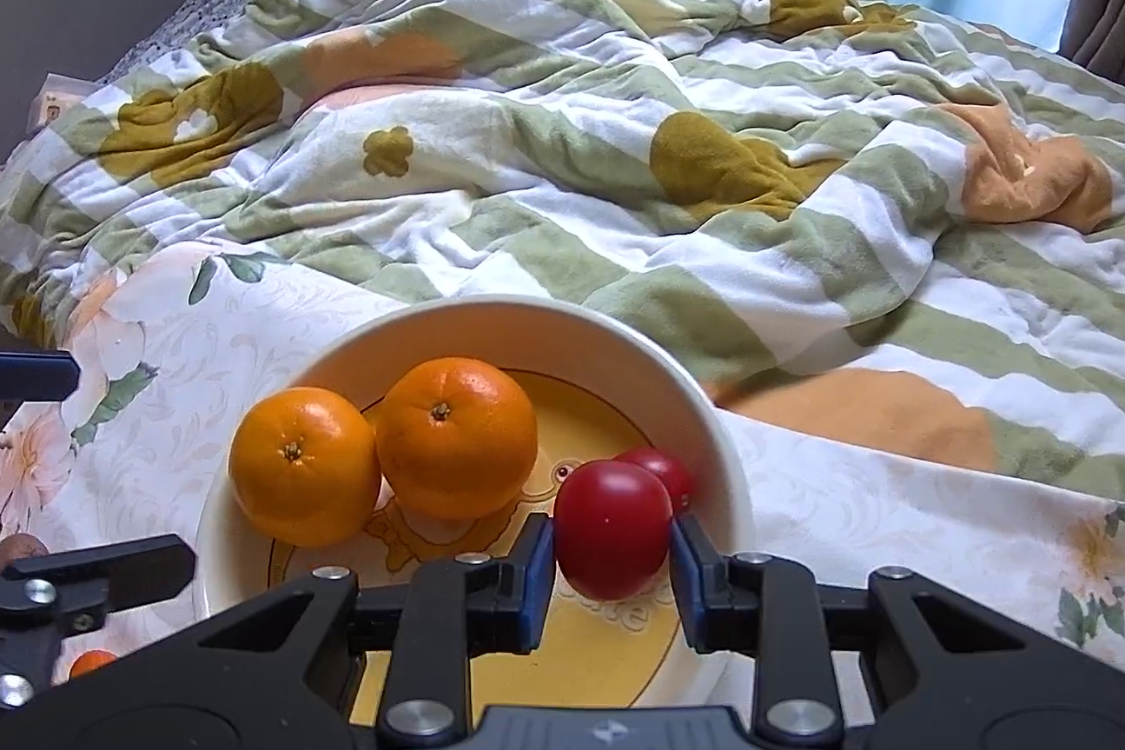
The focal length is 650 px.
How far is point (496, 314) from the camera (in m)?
0.25
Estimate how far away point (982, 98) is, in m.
0.62
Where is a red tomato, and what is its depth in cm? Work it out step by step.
Position in the image: (610, 514)
Opposite edges: (602, 599), (618, 461)
Span in pixels = √((618 − 602)² + (599 − 461)²) = 139 px
Physical span ≈ 3.0 cm
Distance = focal length × physical span / span in pixels = 650 × 3.0 / 139 = 14.0 cm
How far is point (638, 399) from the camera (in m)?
0.23
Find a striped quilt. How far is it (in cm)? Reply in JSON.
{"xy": [895, 228], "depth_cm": 50.3}
